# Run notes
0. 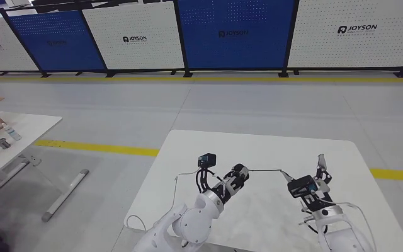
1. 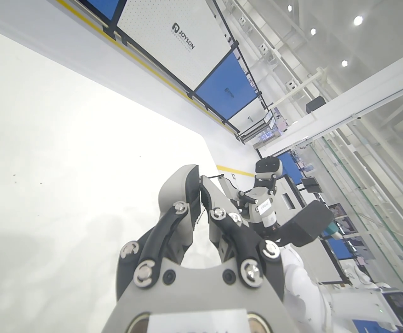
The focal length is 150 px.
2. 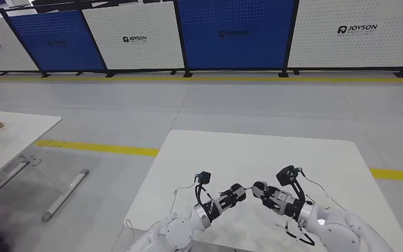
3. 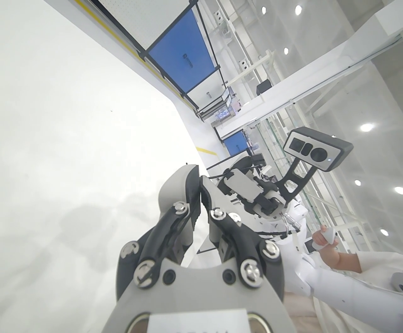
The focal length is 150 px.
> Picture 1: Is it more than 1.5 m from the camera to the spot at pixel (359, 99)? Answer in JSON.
{"result": true}
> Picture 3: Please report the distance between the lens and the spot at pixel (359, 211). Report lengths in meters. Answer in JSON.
{"result_m": 3.74}
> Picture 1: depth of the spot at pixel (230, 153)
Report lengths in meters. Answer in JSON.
{"result_m": 2.89}
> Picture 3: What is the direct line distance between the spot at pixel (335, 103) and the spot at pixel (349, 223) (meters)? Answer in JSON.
{"result_m": 3.31}
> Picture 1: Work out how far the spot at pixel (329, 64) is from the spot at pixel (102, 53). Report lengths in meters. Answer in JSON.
{"result_m": 5.32}
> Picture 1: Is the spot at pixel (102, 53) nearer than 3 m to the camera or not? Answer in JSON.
{"result": true}
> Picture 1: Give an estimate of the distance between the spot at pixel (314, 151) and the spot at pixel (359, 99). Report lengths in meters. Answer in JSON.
{"result_m": 1.71}
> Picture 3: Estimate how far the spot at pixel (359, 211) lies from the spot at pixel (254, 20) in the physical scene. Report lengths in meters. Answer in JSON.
{"result_m": 6.07}
